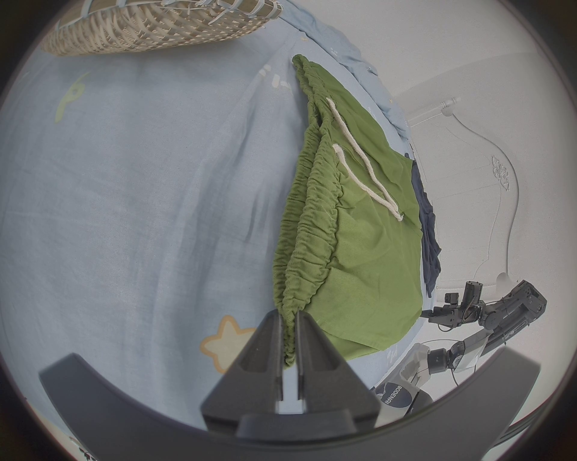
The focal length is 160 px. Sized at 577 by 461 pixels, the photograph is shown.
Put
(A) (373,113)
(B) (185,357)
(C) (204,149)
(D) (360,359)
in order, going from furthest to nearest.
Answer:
(A) (373,113), (D) (360,359), (C) (204,149), (B) (185,357)

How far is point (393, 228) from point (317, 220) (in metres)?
0.161

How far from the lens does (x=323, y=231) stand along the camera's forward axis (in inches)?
3.94

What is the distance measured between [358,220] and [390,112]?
816 millimetres

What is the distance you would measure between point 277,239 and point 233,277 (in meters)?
0.039

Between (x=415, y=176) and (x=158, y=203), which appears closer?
(x=158, y=203)

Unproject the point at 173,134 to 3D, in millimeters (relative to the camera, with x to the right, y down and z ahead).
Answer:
(-72, -60, 74)

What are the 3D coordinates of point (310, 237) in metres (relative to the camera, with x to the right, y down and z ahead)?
(0.014, 0.004, 0.096)

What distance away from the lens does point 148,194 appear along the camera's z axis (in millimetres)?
64

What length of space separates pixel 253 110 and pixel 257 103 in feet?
0.038

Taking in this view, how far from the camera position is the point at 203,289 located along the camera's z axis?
0.248 feet

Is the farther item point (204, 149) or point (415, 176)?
point (415, 176)

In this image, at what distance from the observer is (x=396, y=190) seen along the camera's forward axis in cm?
21.0

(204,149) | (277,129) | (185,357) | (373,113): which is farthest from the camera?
(373,113)

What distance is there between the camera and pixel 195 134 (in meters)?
0.082

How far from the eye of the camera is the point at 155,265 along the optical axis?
0.206 feet

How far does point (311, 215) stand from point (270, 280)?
1.99 inches

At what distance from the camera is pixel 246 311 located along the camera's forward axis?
0.289ft

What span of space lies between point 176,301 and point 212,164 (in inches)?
3.25

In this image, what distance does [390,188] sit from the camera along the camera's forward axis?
20.2 centimetres

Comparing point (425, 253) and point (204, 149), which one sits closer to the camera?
point (204, 149)

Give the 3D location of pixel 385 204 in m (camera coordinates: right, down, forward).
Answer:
(0.127, -0.035, 0.182)

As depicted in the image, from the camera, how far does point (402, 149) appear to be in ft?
1.952
